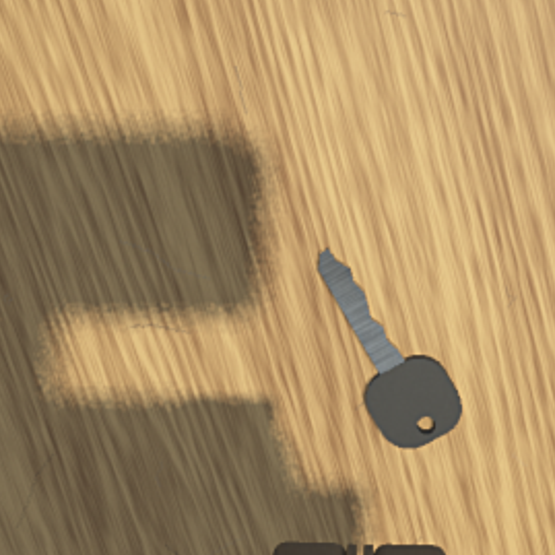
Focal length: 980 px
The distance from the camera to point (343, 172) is 8.1 inches.
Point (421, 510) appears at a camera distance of 8.6 inches.
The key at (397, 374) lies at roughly 8.2 inches from the camera.
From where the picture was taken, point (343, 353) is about 8.4 inches away.
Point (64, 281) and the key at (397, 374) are 2.9 inches apart.
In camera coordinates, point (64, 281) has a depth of 8.6 inches.
